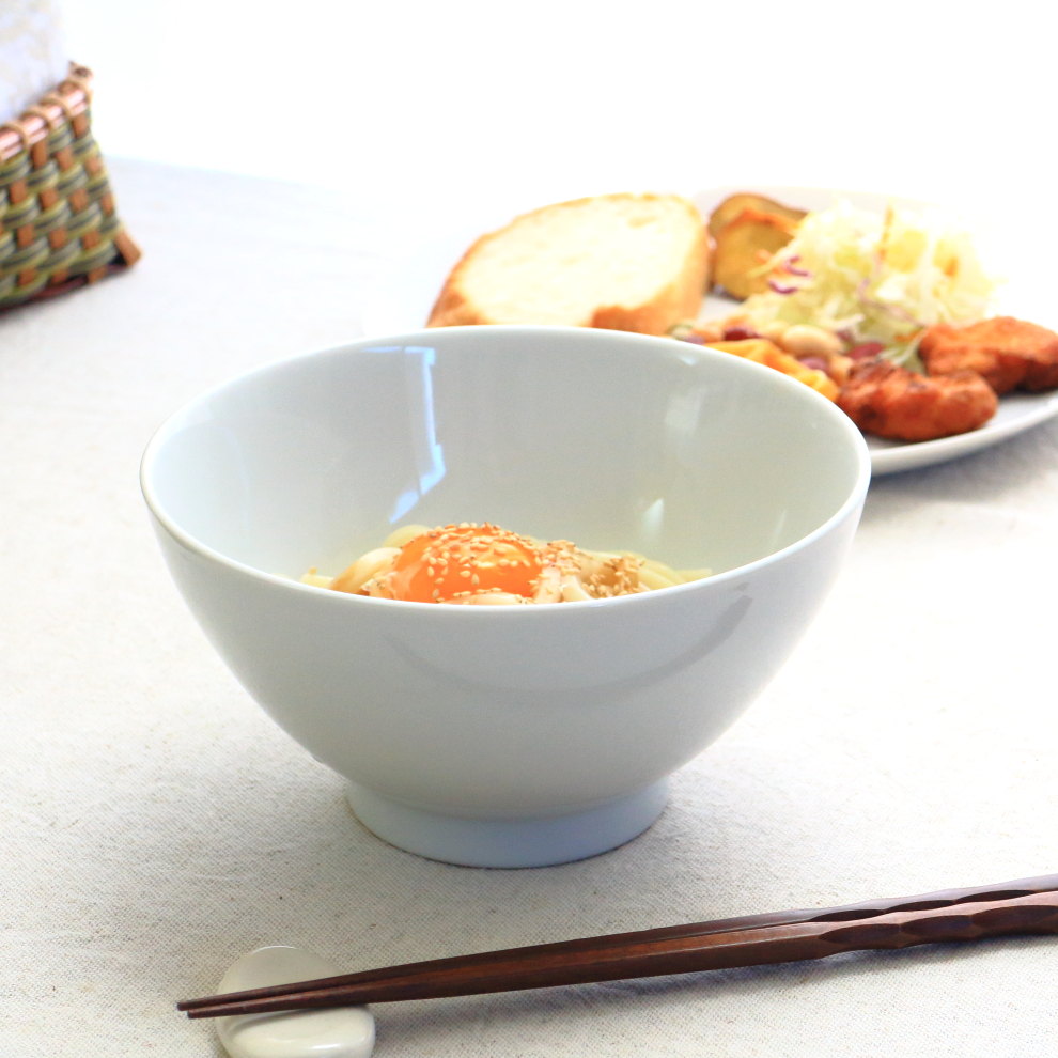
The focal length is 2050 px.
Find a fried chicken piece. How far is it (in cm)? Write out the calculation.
Location: (914, 401)
Edges: (839, 397), (995, 407)
Size in the image = √((995 − 839)² + (407 − 397)²) = 156 px
Physical size ≈ 4.5 cm
Distance from the camera = focal length × physical size ÷ size in the image = 2050 × 4.5 ÷ 156 = 59.1 cm
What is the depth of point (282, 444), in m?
0.469
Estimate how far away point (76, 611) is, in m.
0.514
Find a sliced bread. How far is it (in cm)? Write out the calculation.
Location: (585, 266)
Edges: (441, 290), (706, 249)
Size in the image = √((706 − 441)² + (290 − 249)²) = 268 px
Physical size ≈ 9.2 cm
Distance from the camera = focal length × physical size ÷ size in the image = 2050 × 9.2 ÷ 268 = 70.4 cm
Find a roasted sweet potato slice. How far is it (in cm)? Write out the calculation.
Location: (745, 204)
Edges: (709, 215), (803, 209)
Size in the image = √((803 − 709)² + (215 − 209)²) = 94 px
Physical size ≈ 3.4 cm
Distance from the camera = focal length × physical size ÷ size in the image = 2050 × 3.4 ÷ 94 = 74.1 cm
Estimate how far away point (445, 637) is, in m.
0.391
